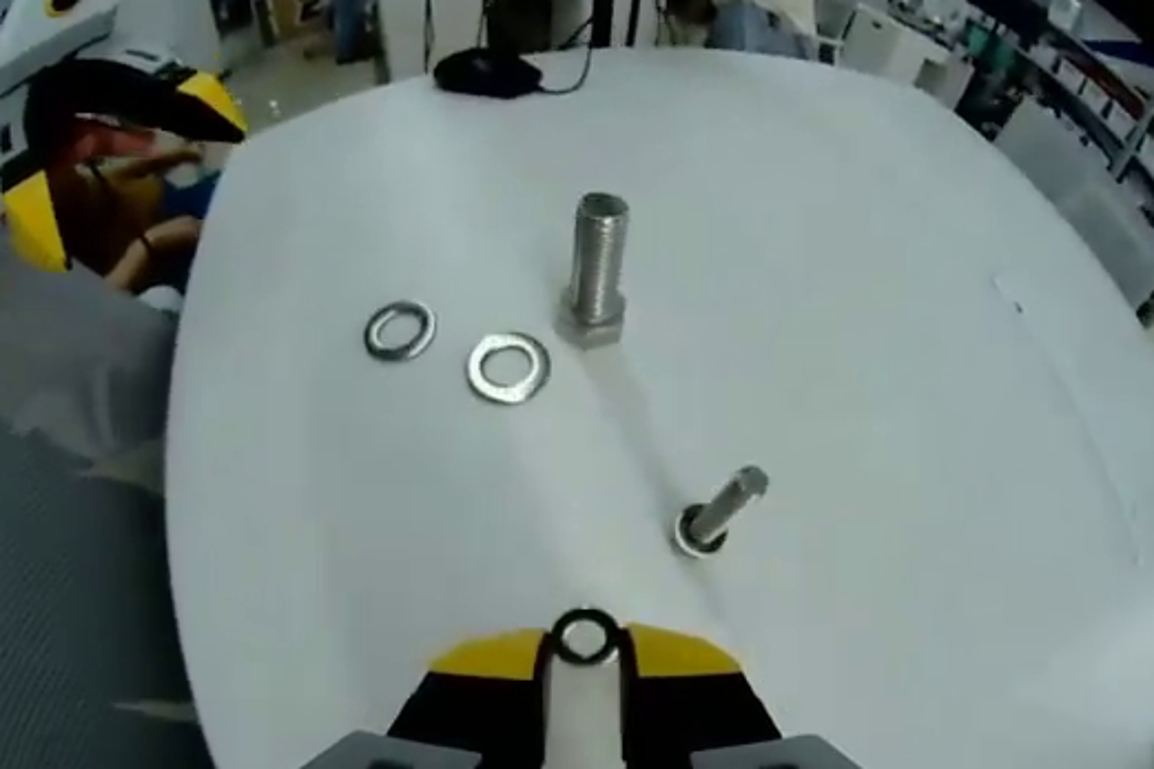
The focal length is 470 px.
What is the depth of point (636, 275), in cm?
23.0
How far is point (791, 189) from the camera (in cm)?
28.3
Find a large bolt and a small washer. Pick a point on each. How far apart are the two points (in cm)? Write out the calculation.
Large bolt: at (592, 302), depth ~ 18.9 cm
Small washer: at (499, 342), depth ~ 20.7 cm
Offset in the image plane ~ 4.3 cm
Depth offset = 20.7 - 18.9 = 1.8 cm
Distance = sqrt(offset in the image plane**2 + depth offset**2) = sqrt(4.3**2 + 1.8**2) = 4.7 cm
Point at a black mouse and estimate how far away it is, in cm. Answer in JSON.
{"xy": [479, 72], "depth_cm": 32.9}
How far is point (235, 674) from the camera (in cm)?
13.4
